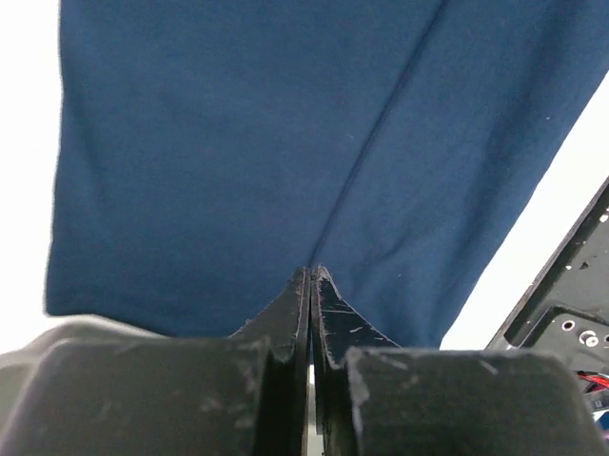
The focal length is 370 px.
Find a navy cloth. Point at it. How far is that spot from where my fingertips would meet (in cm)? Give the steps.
Where the fingertips would meet: at (311, 276), depth ≈ 14.9 cm
Navy cloth: at (250, 140), depth ≈ 25.4 cm
Forward = object depth − fingertip depth = 25.4 − 14.9 = 10.5 cm
Right of the fingertips ≈ -4.1 cm
Down from the fingertips ≈ -8.0 cm
Straight-line distance = √(forward² + right² + down²) = √(10.5² + (-4.1)² + (-8.0)²) = 13.8 cm
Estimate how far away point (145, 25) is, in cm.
22.6
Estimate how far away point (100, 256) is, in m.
0.291
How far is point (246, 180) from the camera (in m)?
0.266
